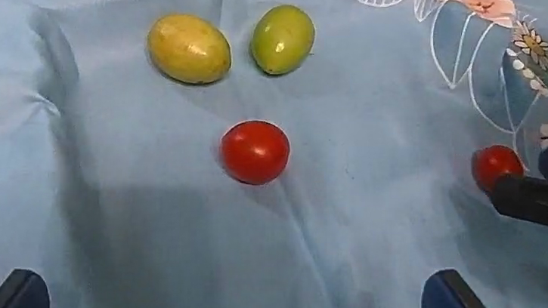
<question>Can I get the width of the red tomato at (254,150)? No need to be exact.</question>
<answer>My estimate is 3 cm.</answer>
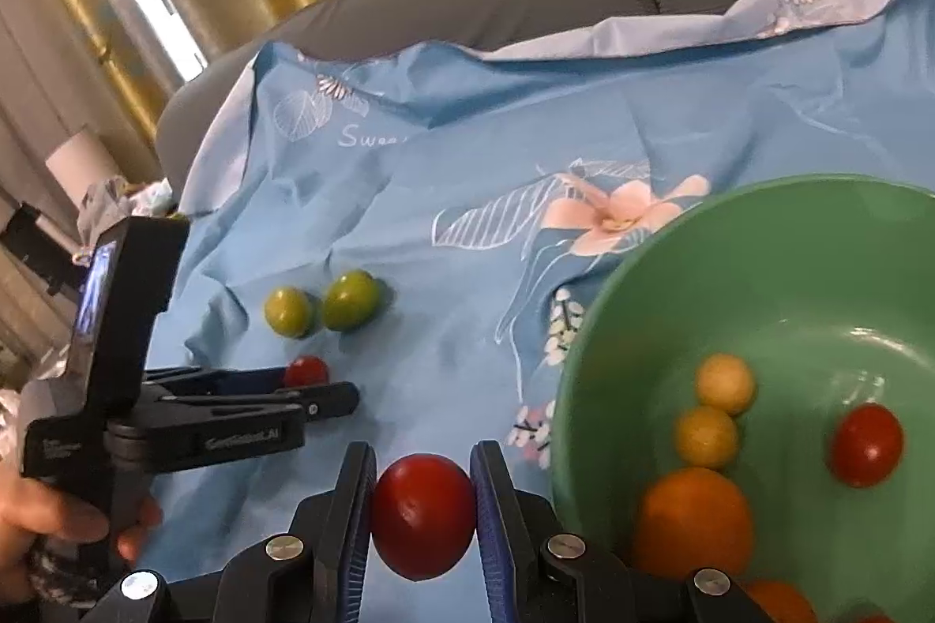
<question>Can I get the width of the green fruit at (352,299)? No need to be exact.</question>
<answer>My estimate is 3 cm.</answer>
